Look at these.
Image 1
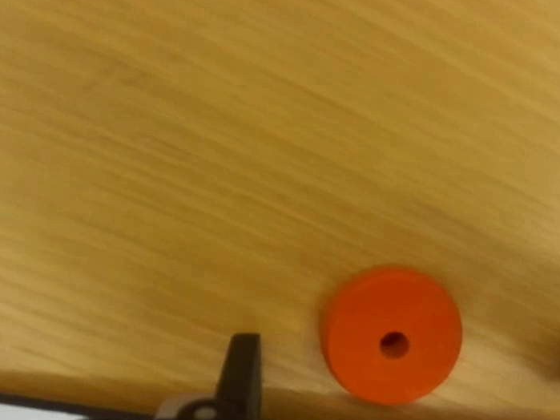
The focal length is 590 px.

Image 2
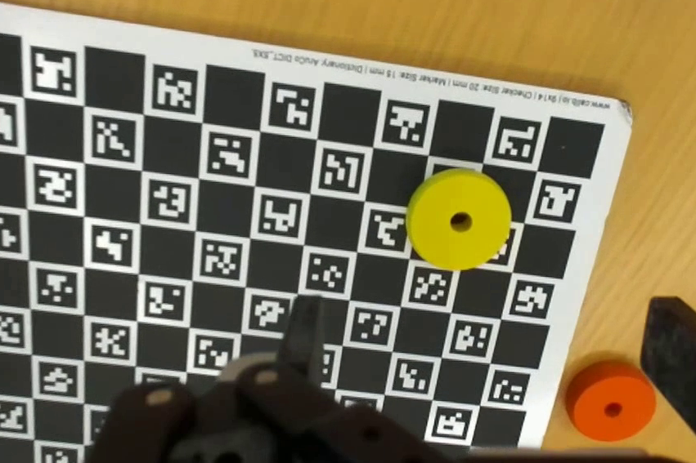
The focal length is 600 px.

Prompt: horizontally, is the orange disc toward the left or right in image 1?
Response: right

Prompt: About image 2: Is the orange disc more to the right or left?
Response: right

